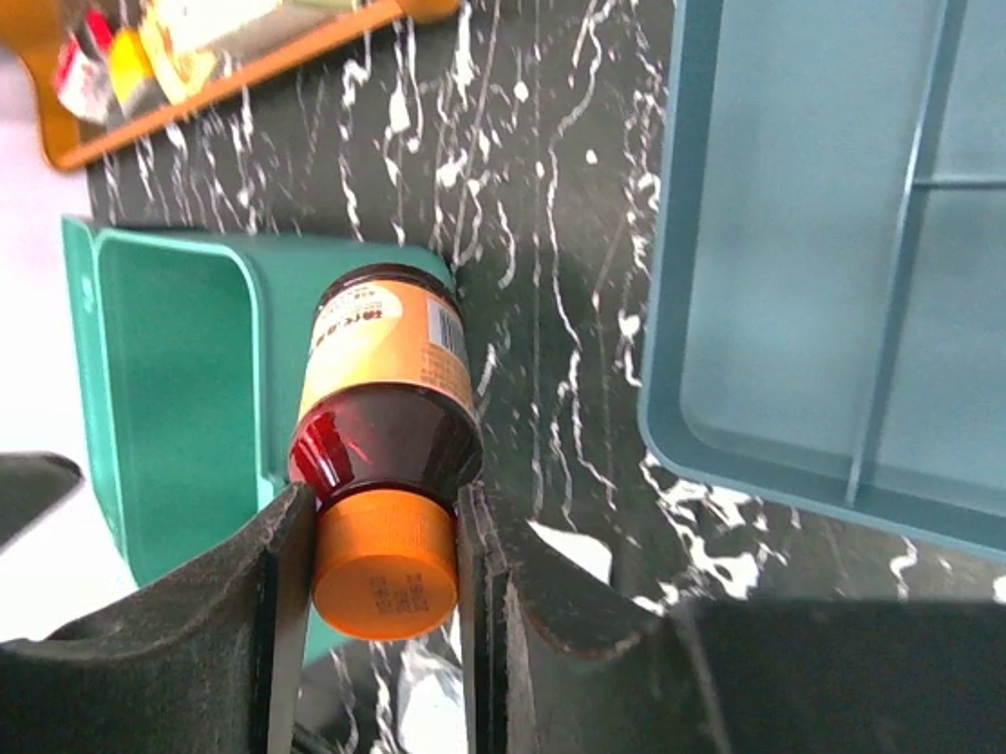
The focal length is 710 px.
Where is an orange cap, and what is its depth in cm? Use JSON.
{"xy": [384, 557], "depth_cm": 12.7}
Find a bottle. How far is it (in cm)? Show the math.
Pixel: (384, 449)
Endpoints: (295, 436), (478, 468)
Size in pixels = √((478 - 295)² + (468 - 436)²) = 186 px
Real size ≈ 4.1 cm
Depth = focal length · real size / size in pixels = 710 · 4.1 / 186 = 15.7 cm
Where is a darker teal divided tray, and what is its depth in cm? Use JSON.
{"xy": [827, 344], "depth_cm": 25.1}
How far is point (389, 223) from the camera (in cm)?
39.6
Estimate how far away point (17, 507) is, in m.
0.235
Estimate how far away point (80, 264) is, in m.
0.519
